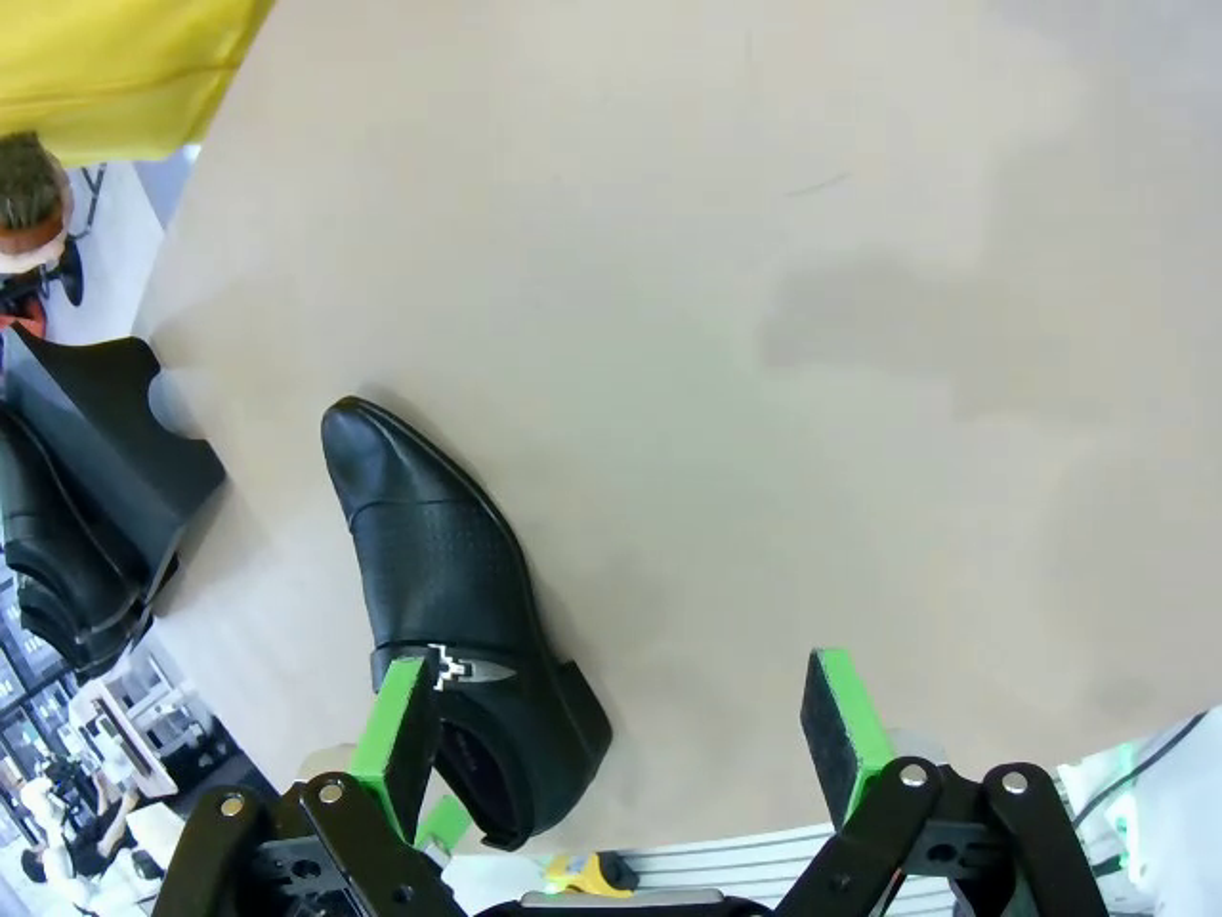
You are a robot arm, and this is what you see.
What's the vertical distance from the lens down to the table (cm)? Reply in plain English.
The lens's height over the table is 26.9 centimetres.
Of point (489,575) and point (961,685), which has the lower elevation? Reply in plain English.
The one that's lower is point (961,685).
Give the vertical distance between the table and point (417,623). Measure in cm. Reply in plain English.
Relative to the table, the height of point (417,623) is 6.6 centimetres.
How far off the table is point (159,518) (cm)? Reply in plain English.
Measured up from the table, point (159,518) is at 6.8 centimetres.
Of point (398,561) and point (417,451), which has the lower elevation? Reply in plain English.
Of point (398,561) and point (417,451), point (417,451) is lower.
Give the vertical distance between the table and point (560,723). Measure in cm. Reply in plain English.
Point (560,723) is 4.1 centimetres above the table.
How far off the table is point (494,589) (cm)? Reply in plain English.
Relative to the table, the height of point (494,589) is 3.2 centimetres.
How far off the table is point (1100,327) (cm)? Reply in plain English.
Relative to the table, the height of point (1100,327) is 0.0 centimetres.
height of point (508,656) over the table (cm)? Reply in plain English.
Point (508,656) is 4.7 centimetres above the table.
